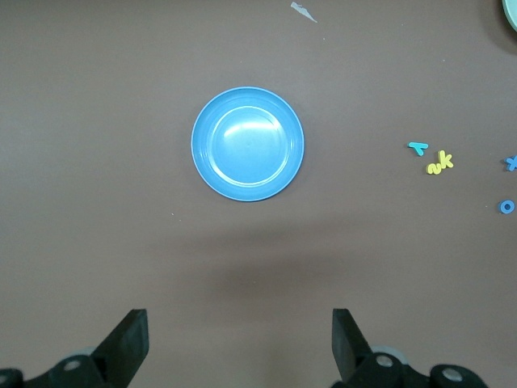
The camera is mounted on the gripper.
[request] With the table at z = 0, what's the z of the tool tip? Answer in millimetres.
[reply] ~420 mm
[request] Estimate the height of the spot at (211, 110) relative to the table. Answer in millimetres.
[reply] ~16 mm
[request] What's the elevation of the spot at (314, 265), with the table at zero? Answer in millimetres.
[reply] ~0 mm
